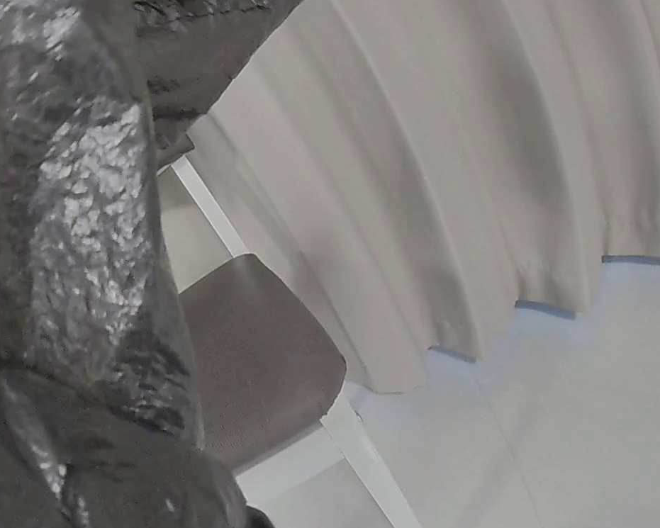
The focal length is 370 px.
Say the depth of the point at column 503, row 111. I need it in millimetres. Digits only.
Answer:
566
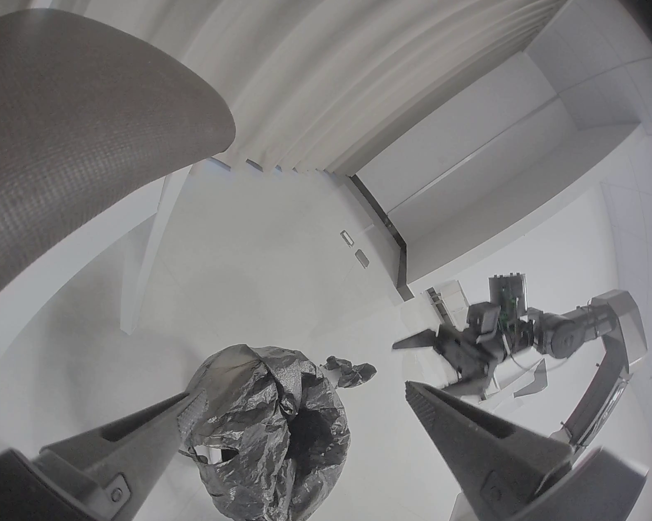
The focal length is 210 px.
Say the depth of the point at column 345, row 290. I need it in millimetres. Digits only.
Answer:
1058
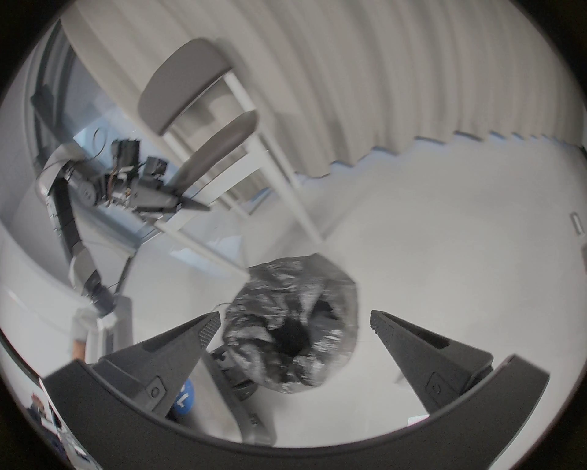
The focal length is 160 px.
Say the depth of the point at column 178, row 290. I need it in millimetres. Digits only.
Answer:
870
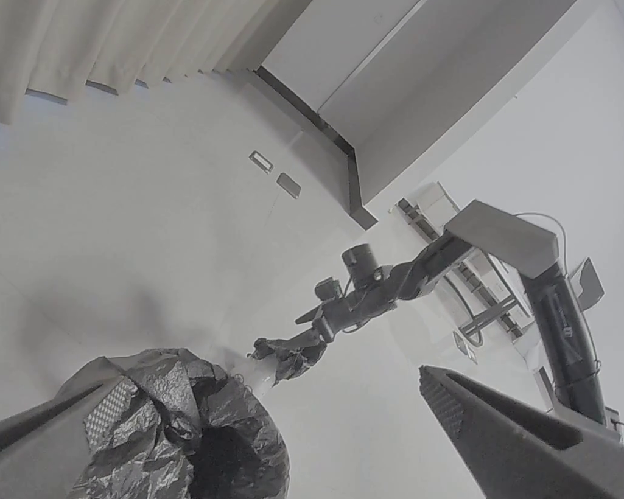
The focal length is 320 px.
Say the depth of the point at column 285, row 162. I need it in millimetres. Digits only.
Answer:
1594
